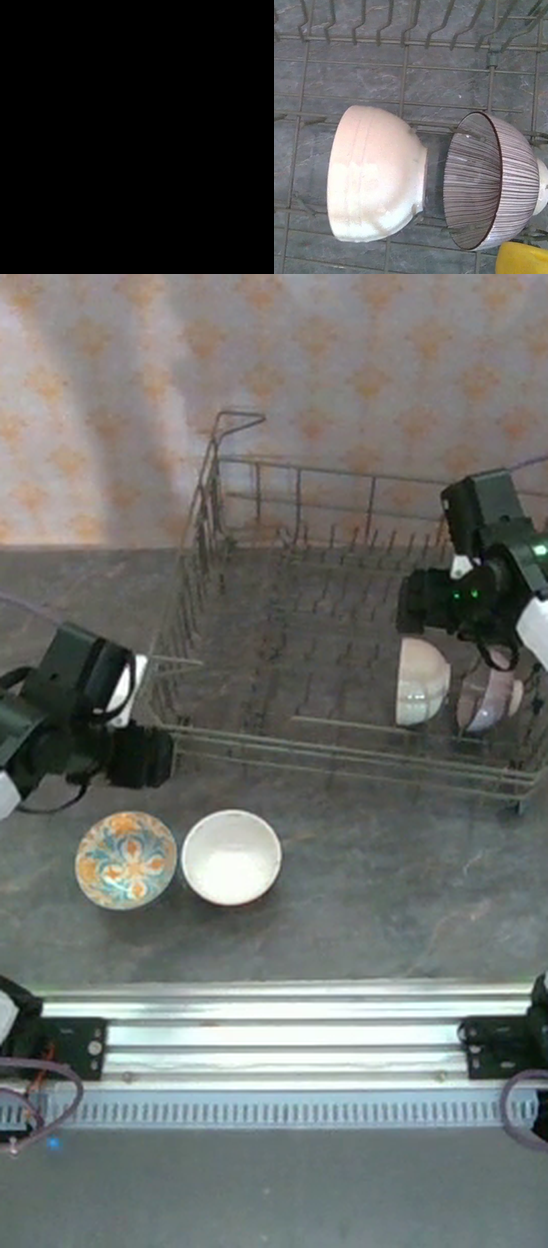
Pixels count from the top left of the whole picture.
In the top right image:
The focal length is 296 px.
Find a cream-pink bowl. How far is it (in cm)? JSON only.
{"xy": [373, 182], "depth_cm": 20.0}
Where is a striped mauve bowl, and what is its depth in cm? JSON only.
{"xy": [482, 189], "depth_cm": 27.7}
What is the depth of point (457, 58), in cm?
34.1
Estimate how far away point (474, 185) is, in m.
0.281
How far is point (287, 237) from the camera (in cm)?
31.3
